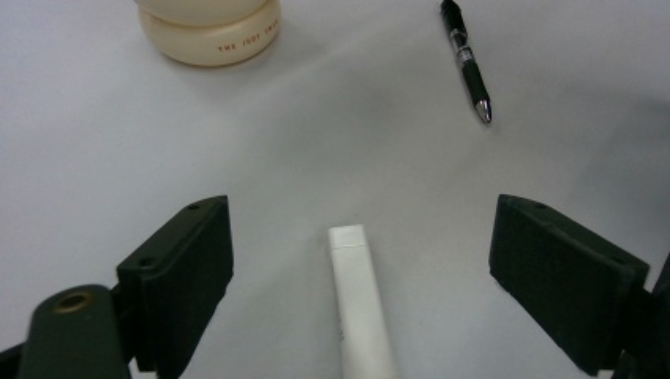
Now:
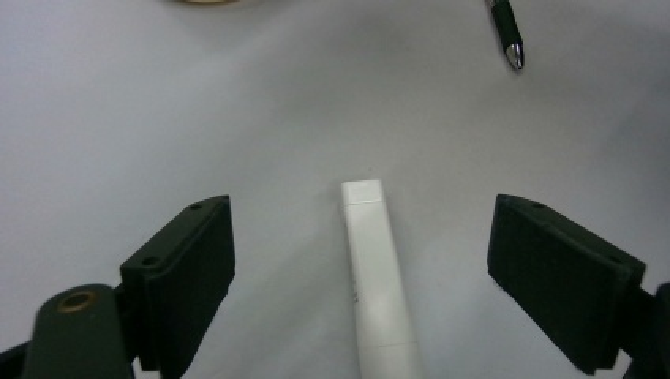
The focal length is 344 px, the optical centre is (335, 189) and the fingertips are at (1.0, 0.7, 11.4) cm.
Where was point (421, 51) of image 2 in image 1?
[400, 107]
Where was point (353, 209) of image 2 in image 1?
[338, 252]
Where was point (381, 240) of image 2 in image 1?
[365, 281]
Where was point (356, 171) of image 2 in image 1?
[342, 217]
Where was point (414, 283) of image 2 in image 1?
[398, 321]
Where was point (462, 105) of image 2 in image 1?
[438, 155]
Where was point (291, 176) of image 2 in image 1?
[282, 222]
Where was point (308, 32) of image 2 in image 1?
[301, 91]
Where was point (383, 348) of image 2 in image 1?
out of view
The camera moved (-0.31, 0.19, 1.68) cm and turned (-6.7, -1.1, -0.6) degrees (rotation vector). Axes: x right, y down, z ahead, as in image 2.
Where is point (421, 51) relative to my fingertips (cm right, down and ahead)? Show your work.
In image 1: (400, 107)
Lens distortion: small
Without the rotation = (400, 107) rotated by (6.7, 1.1, 0.6) degrees = (410, 63)
Parallax in y = 63 - 51 = 12 px
Pixels from centre = 63 - 189 = -126 px
Depth = (focal length * move down - pixels from centre * move ahead) / parallax = (344 * 0.19 - (-126) * 1.68) / 12 = (65.36 - (-211.68)) / 12 = 277.04 / 12 = 23.1 cm
Right of the camera = (x - centre x) * depth / focal length = (421 - 335) * 23.1 / 344 = 5.8 cm
Down from the camera = (y - centre y) * depth / focal length = (51 - 189) * 23.1 / 344 = -9.3 cm
Offset = (right, down, depth) - fingertips = (5.8, -9.3, 23.1) - (1.0, 0.7, 11.4) = (4.8, -10.0, 11.7) cm
Would closing now pinch that exact spot? no
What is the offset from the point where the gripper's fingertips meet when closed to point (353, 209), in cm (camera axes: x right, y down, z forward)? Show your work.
In image 1: (338, 252)
Lens distortion: small
Without the rotation = (338, 252) rotated by (6.7, 1.1, 0.6) degrees = (344, 211)
Parallax in x = 344 - 353 = -9 px, too small to triangulate
Depth by eye ~ 15.2 cm
Right of the camera = (x - centre x) * depth / focal length = (353 - 335) * 15.2 / 344 = 0.8 cm
Down from the camera = (y - centre y) * depth / focal length = (209 - 189) * 15.2 / 344 = 0.9 cm
Offset = (right, down, depth) - fingertips = (0.8, 0.9, 15.2) - (1.0, 0.7, 11.4) = (-0.2, 0.2, 3.8) cm
Would closing now pinch that exact spot? no
